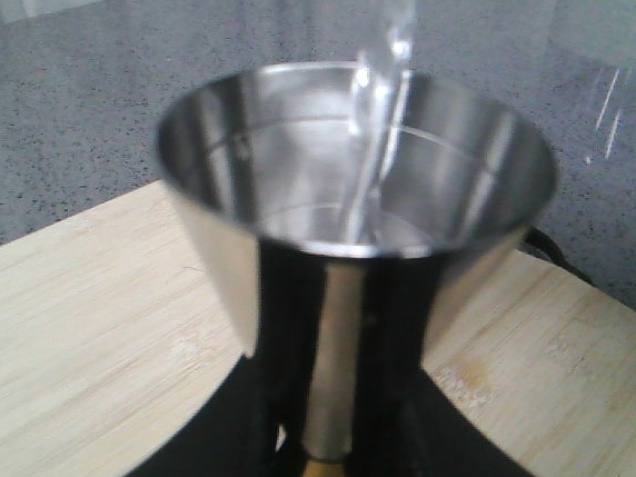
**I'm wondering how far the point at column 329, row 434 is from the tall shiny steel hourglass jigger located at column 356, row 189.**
4.9cm.

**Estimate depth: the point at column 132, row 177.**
33.1cm.

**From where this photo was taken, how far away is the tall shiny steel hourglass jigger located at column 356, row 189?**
11.1cm.

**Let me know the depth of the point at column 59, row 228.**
27.0cm.

